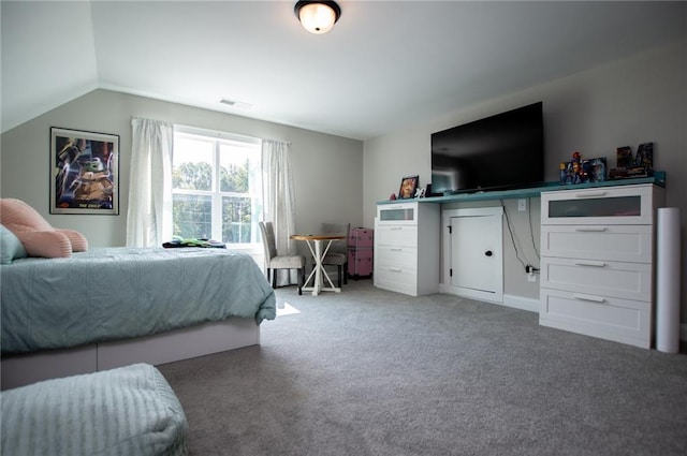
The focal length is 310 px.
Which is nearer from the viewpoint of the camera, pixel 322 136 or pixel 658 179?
pixel 658 179

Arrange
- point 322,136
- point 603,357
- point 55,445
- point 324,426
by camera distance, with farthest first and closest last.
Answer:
point 322,136 > point 603,357 > point 324,426 > point 55,445

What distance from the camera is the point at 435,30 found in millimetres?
2434

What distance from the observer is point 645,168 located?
248 cm

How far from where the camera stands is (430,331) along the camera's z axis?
8.73 ft

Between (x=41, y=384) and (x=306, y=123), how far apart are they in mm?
4291

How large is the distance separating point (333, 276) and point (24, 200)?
3812 millimetres

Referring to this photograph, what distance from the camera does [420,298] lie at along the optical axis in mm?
3850

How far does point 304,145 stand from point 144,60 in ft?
8.05

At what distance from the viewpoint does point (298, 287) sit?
4.19 m

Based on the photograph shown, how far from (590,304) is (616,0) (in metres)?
2.19

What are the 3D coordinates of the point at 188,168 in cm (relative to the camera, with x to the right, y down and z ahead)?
(-208, -79, 418)

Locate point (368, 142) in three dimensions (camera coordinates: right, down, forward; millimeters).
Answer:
(455, -1550, 5633)

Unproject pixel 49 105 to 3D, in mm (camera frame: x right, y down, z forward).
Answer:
(-2953, -1231, 3139)

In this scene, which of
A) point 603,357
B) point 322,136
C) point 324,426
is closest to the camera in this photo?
point 324,426

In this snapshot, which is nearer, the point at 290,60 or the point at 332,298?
the point at 290,60

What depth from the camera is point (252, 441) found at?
1.27 m

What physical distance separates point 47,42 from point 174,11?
96 centimetres

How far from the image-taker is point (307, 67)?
9.91ft

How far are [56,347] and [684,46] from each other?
189 inches

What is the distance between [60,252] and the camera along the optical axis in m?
1.84

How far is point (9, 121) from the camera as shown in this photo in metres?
2.89

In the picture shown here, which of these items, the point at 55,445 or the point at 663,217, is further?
the point at 663,217
